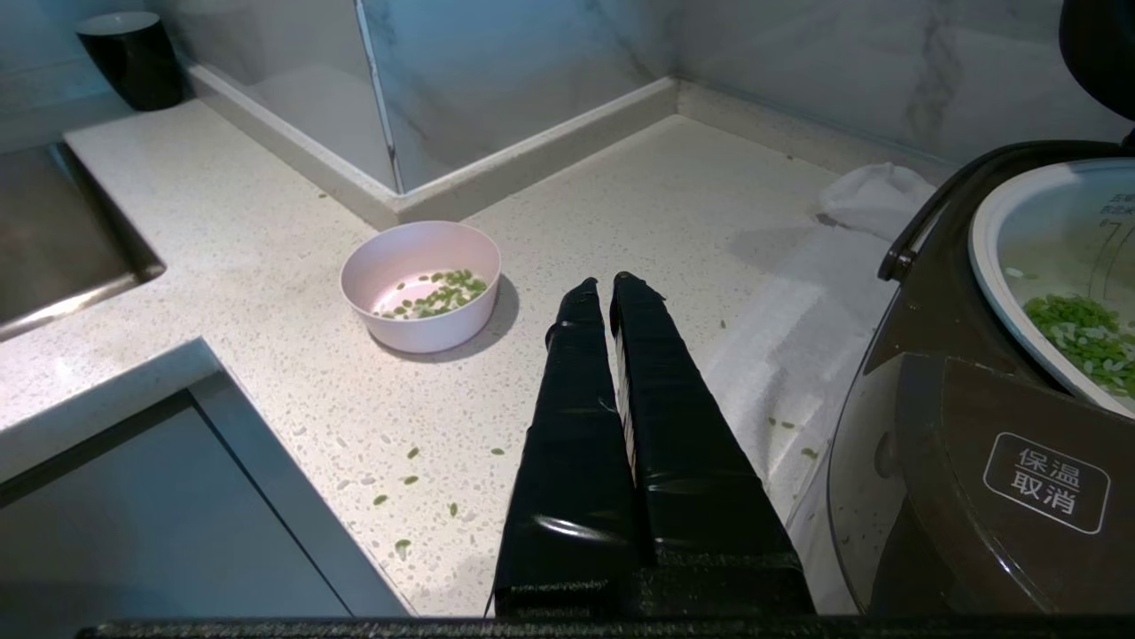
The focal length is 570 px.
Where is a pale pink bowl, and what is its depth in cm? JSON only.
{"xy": [426, 333], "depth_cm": 39.2}
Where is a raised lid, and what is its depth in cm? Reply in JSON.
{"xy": [1099, 53], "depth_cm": 26.4}
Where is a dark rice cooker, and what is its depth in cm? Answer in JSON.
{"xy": [975, 461], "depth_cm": 13.2}
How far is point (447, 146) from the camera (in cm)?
50.8
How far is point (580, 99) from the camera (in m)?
0.61
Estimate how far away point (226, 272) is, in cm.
48.8
